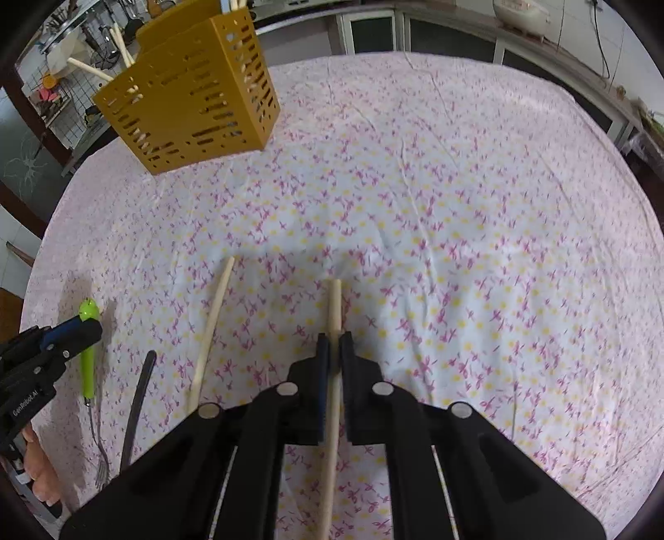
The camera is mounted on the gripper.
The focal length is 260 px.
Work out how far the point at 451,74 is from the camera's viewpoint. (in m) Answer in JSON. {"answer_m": 0.226}
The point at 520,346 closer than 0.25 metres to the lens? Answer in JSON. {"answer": true}
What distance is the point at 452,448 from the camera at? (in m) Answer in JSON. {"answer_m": 0.056}
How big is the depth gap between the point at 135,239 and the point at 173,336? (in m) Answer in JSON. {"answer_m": 0.044}
